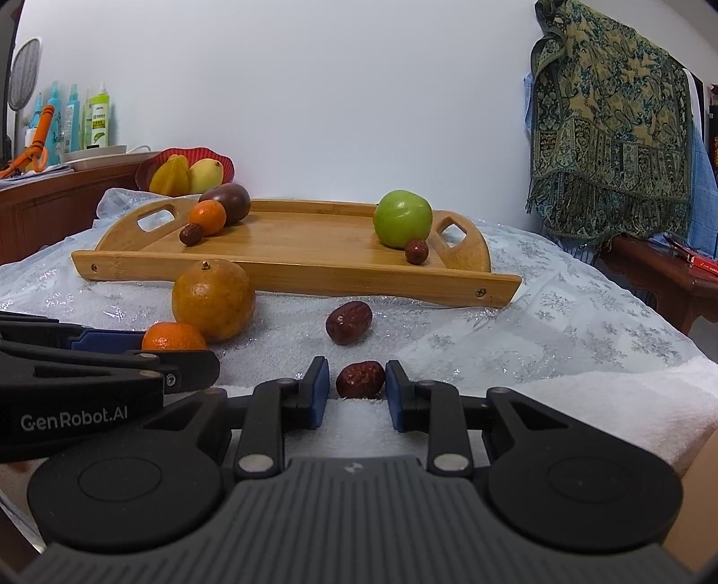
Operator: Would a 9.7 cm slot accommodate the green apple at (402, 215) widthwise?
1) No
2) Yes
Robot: 2) Yes
